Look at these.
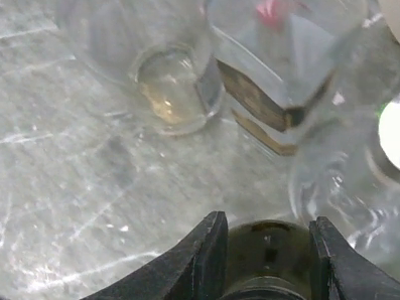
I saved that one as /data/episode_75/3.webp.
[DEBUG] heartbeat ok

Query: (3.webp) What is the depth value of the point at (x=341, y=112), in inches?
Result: approx. 15.2 inches
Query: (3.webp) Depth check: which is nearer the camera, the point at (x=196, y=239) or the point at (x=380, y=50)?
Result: the point at (x=196, y=239)
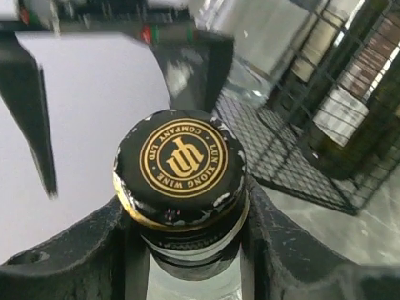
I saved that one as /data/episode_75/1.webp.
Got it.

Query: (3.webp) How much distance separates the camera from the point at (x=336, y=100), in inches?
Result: approx. 15.3 inches
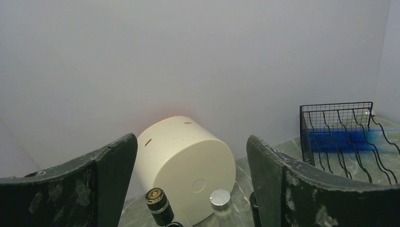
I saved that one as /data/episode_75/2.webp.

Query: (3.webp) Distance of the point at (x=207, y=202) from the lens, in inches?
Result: approx. 15.2 inches
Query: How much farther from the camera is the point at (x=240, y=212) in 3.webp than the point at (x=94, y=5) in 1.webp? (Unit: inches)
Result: 6.2 inches
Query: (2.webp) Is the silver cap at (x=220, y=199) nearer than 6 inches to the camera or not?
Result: no
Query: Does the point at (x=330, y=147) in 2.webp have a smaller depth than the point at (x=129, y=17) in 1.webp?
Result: no
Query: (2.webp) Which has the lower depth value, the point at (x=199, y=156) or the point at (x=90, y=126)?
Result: the point at (x=199, y=156)
